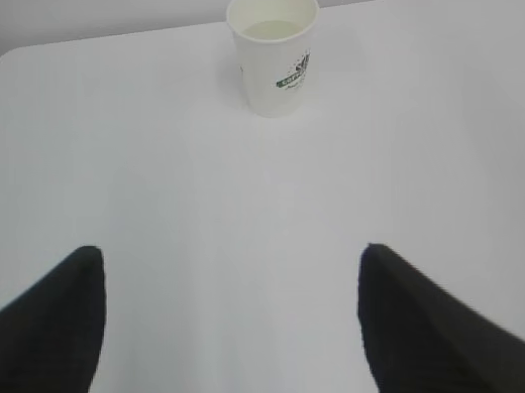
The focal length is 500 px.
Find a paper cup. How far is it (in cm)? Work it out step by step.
Pixel: (274, 50)
Endpoints: (234, 42), (309, 58)
Span in pixels = √((309 − 234)² + (58 − 42)²) = 77 px
Physical span ≈ 7.5 cm
Distance from the camera = focal length × physical span ÷ span in pixels = 500 × 7.5 ÷ 77 = 48.7 cm
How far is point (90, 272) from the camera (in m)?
0.104
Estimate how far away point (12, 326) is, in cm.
8.1
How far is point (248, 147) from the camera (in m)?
0.514
